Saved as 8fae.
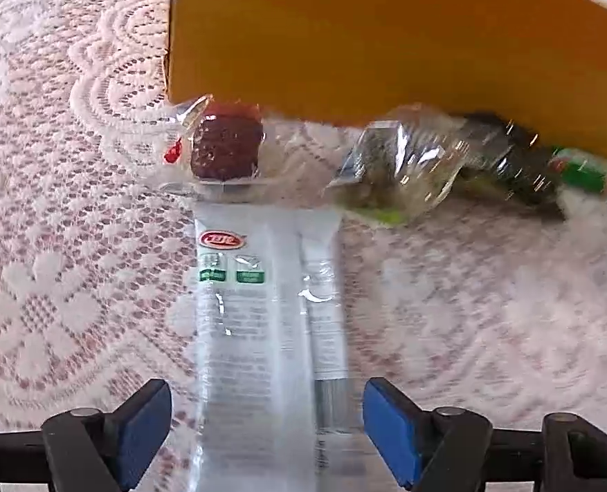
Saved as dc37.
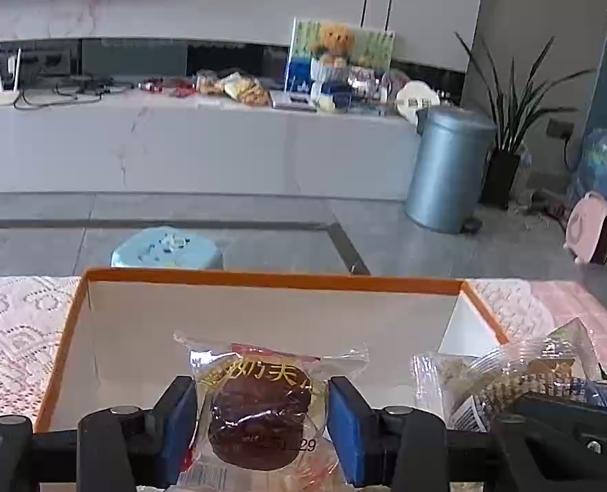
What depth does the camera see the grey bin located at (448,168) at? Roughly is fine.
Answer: 161 centimetres
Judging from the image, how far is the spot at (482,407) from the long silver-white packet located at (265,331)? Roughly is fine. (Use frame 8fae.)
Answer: 10 centimetres
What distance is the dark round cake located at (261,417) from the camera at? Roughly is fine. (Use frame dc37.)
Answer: 13 centimetres
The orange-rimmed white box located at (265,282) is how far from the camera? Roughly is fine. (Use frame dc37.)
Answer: 36 centimetres
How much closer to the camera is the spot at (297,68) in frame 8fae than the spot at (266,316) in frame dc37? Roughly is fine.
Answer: 14 centimetres
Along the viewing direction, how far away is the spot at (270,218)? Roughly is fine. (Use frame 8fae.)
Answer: 22 centimetres
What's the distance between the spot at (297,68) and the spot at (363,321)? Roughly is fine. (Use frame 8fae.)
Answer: 12 centimetres
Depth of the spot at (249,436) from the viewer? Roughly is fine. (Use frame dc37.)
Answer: 13 centimetres
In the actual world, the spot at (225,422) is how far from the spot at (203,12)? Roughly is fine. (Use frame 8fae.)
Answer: 17 centimetres
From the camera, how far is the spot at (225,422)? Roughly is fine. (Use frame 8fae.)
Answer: 16 centimetres
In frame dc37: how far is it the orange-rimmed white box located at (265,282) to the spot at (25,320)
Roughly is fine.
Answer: 25 centimetres
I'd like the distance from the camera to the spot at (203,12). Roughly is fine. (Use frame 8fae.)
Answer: 21 centimetres
